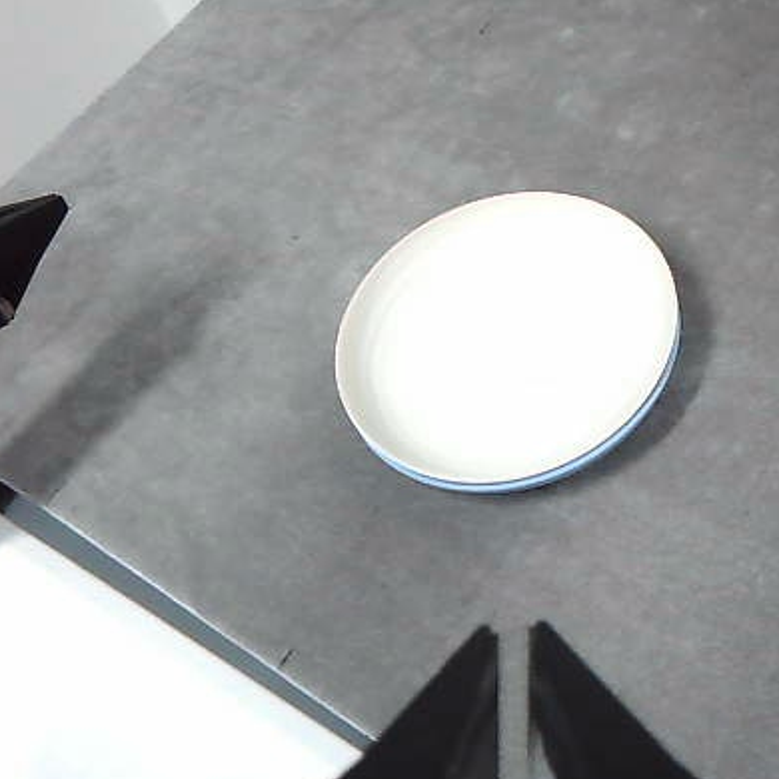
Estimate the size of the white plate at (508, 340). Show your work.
True span ≈ 19.9 cm
Edges: (351, 420), (666, 263)
Span in the image = sqrt((666 - 351)^2 + (420 - 263)^2) = 352 px
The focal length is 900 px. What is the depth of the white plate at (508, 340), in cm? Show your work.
Distance from the camera = focal length * true span / span in the image = 900 * 19.9 / 352 = 50.9 cm
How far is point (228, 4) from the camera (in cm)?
86.2
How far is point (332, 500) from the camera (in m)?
0.520
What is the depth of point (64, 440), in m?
0.602
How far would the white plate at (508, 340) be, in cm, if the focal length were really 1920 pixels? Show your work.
Distance from the camera = focal length * true span / span in the image = 1920 * 19.9 / 352 = 108.5 cm
